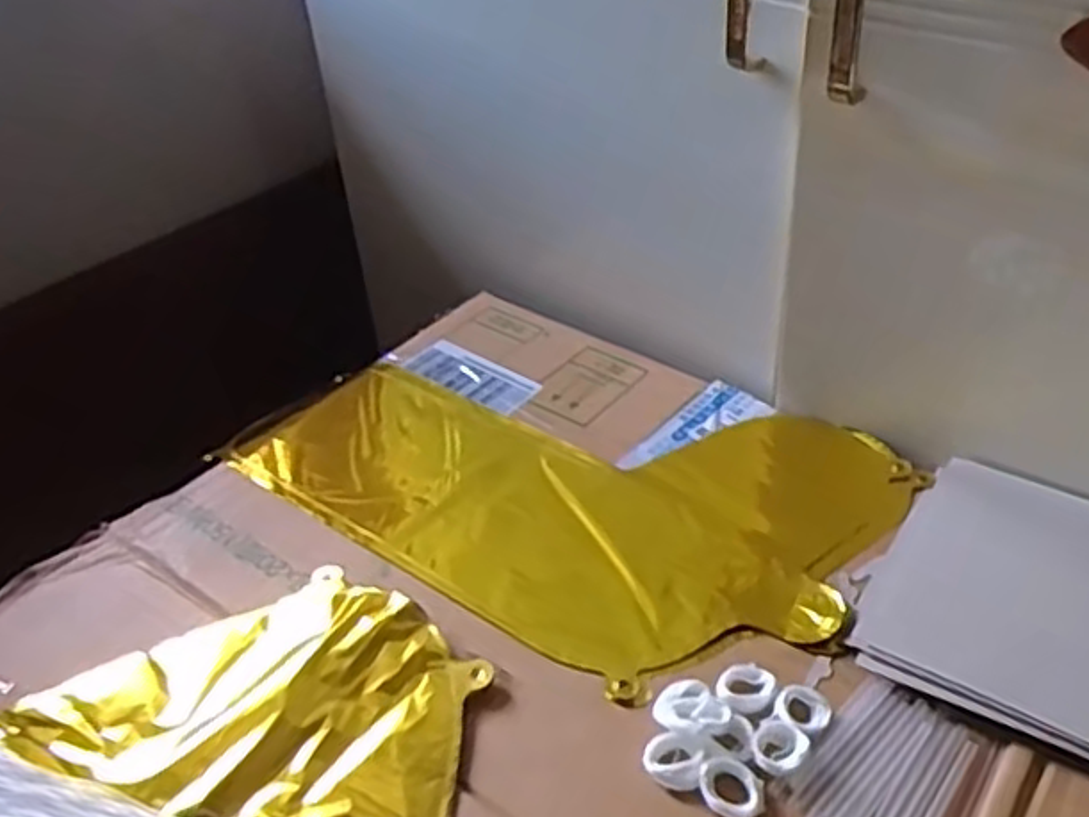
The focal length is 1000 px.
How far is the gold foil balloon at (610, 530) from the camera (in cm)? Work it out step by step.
Opposite edges: (227, 453), (885, 539)
Actual size ~ 40.5 cm
Size in the image = sqrt((885 - 227)**2 + (539 - 453)**2) = 664 px
Depth = focal length * actual size / size in the image = 1000 * 40.5 / 664 = 61.0 cm
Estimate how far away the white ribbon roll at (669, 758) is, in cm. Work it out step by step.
Opposite edges: (641, 761), (705, 761)
Actual size ~ 2.9 cm
Size in the image = 705 - 641 = 64 px
Depth = focal length * actual size / size in the image = 1000 * 2.9 / 64 = 45.3 cm
